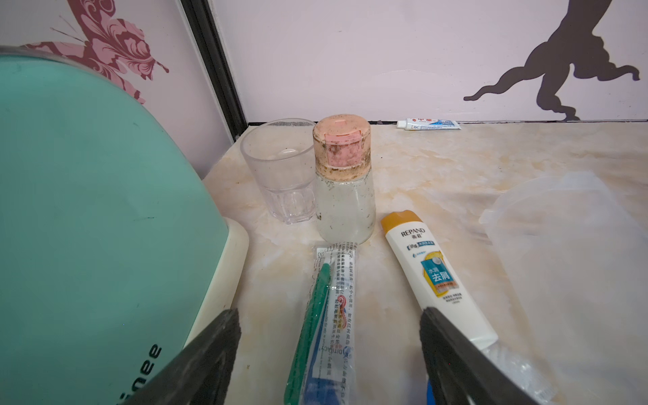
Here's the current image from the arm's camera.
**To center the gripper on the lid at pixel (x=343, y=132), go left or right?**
right

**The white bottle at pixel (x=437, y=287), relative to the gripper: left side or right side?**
right

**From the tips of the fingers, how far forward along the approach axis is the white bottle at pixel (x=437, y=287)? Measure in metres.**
approximately 0.062 m

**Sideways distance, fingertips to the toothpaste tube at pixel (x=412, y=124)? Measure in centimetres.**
15.1 cm right

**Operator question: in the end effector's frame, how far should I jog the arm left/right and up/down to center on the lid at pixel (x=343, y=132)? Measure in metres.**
0.012 m right / 0.050 m up

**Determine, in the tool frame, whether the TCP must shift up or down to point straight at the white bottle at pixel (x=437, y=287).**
down

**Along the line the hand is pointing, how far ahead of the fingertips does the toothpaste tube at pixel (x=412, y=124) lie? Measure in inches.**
approximately 13.5 in

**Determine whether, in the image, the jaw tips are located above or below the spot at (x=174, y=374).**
above

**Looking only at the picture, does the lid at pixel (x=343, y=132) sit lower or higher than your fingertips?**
higher

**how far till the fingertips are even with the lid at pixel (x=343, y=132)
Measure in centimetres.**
approximately 11.0 cm

